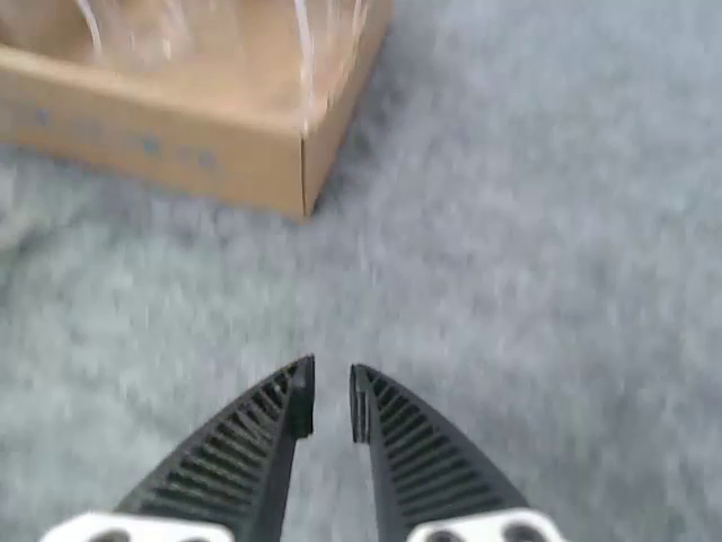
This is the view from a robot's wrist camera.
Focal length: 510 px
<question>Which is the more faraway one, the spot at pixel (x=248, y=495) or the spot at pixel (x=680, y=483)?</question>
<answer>the spot at pixel (x=680, y=483)</answer>
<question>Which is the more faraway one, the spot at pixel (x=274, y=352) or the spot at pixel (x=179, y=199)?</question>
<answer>the spot at pixel (x=179, y=199)</answer>
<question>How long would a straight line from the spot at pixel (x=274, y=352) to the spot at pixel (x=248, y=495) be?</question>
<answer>155 millimeters</answer>
